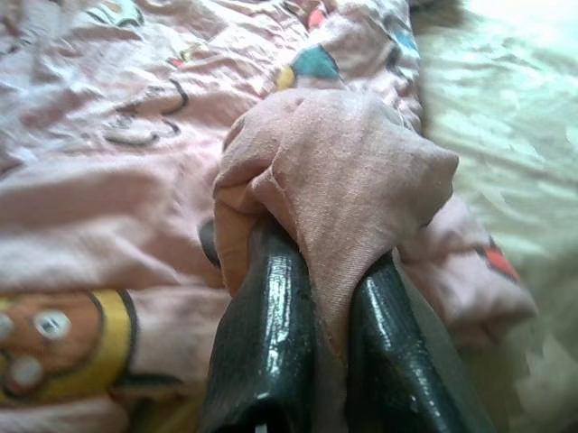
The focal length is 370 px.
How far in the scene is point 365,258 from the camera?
0.06 m

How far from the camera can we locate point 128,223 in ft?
0.66

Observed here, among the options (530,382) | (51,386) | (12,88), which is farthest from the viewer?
(12,88)

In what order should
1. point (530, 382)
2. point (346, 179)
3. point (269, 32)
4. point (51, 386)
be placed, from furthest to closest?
point (269, 32), point (530, 382), point (51, 386), point (346, 179)

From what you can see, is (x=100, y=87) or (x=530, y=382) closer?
(x=530, y=382)

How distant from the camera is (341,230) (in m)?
0.07

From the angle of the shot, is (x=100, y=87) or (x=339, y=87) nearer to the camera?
(x=339, y=87)

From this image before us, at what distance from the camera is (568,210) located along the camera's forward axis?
0.28 meters

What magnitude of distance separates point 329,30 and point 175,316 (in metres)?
0.28

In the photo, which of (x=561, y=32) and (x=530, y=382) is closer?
(x=530, y=382)

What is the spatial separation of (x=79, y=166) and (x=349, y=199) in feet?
0.68

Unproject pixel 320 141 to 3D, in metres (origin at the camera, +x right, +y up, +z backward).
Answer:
(0.007, 0.017, -0.082)

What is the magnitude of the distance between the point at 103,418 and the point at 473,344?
0.613ft

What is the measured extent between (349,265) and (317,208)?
13 mm

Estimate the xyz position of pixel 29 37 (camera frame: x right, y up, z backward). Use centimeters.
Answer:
(-33.1, 22.5, -45.9)

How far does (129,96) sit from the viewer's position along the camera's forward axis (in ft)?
1.24

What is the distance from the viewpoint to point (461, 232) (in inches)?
8.18

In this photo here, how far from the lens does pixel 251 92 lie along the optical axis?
324 mm

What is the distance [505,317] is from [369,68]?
0.756ft

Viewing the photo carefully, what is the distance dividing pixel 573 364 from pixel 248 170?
250 mm

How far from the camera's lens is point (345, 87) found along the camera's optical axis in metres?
0.29

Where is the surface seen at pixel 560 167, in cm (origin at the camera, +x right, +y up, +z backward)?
(23.4, 4.1, -31.2)

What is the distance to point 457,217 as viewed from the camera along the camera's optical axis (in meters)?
0.21
